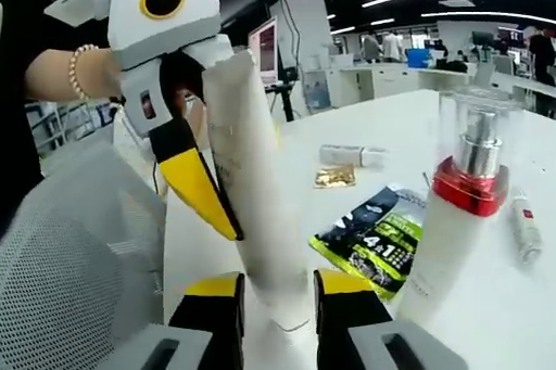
### 0.01 meters of clearance, enough for the white tube at 240,122?
[A] No
[B] Yes
A

### What depth would a depth sensor at the camera report for the white tube at 240,122?
[A] 0.170 meters
[B] 0.018 meters
[C] 0.081 meters
[D] 0.039 meters
C

